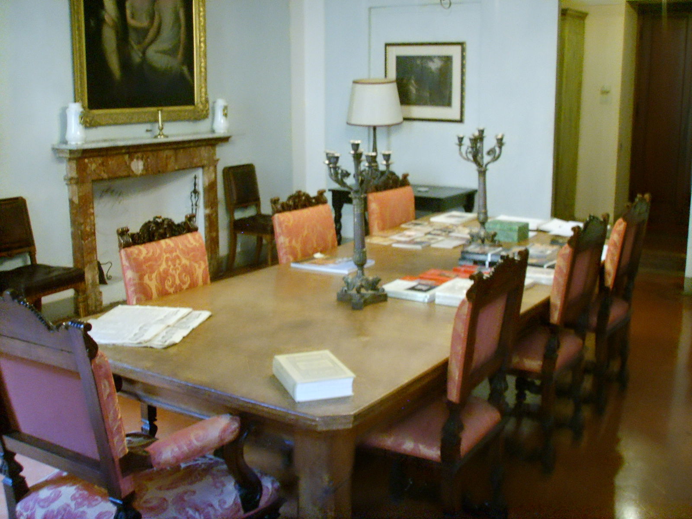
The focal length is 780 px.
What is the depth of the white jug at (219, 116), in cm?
667.0
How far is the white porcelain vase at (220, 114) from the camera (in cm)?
667.0
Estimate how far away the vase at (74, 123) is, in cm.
547.7
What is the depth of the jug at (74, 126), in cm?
547.7
